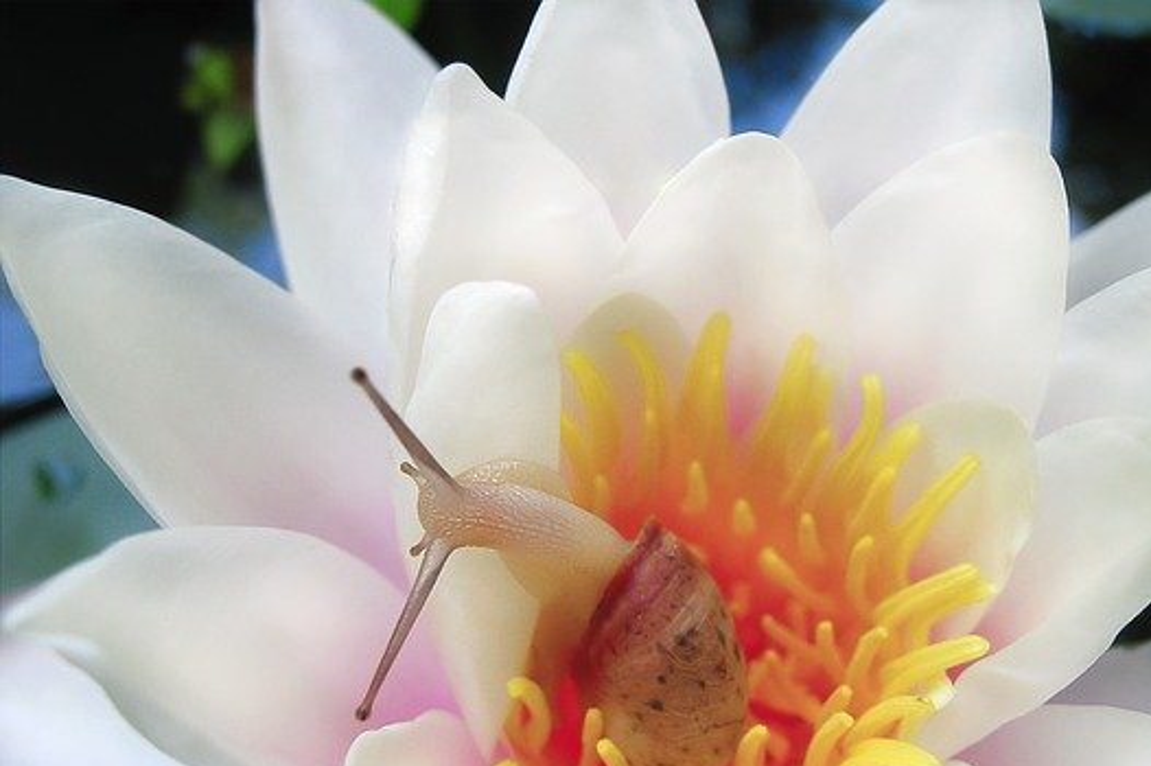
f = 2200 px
Operator: What's the distance from my viewpoint to the snail shell at (666, 662)?
Robot: Roughly 12.1 cm
Operator: How far is the flower center from where the picture was taken?
Robot: Roughly 13.8 cm
Operator: how far away is the pink-tinged petal at (462, 434) from the camera in this shot
Robot: Roughly 12.1 cm
Operator: What's the depth of the snail in this frame?
Robot: Roughly 12.6 cm
Operator: Find the depth of point (543, 274).
Robot: Roughly 13.2 cm
Operator: dist the snail shell at (666, 662) to the flower center at (786, 618)?
Robot: Roughly 1.8 cm
